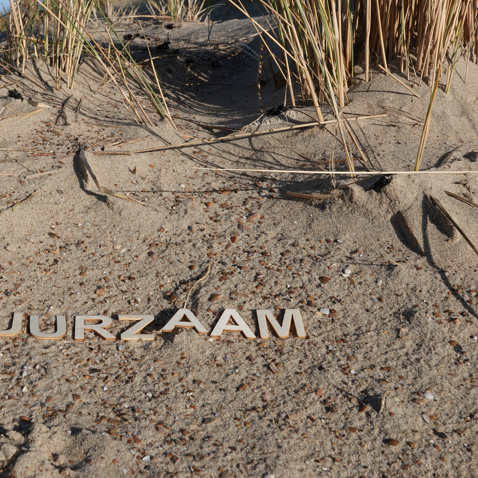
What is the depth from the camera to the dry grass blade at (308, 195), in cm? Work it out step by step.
Edge pixels: (286, 193), (330, 197)
Physical size across the line of sight ≈ 7.2 cm
Apparent size = sqrt((330 - 286)^2 + (197 - 193)^2) = 44 px
Focal length ≈ 750 px
Depth = focal length * physical size / apparent size = 750 * 7.2 / 44 = 122.7 cm
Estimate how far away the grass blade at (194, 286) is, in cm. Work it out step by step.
Edge pixels: (211, 265), (182, 306)
Physical size across the line of sight ≈ 6.5 cm
Apparent size = sqrt((211 - 182)^2 + (306 - 265)^2) = 50 px
Depth = focal length * physical size / apparent size = 750 * 6.5 / 50 = 97.5 cm
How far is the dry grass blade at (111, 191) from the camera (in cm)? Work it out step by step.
Edge pixels: (80, 150), (164, 211)
Physical size across the line of sight ≈ 17.9 cm
Apparent size = sqrt((164 - 80)^2 + (211 - 150)^2) = 104 px
Depth = focal length * physical size / apparent size = 750 * 17.9 / 104 = 129.1 cm
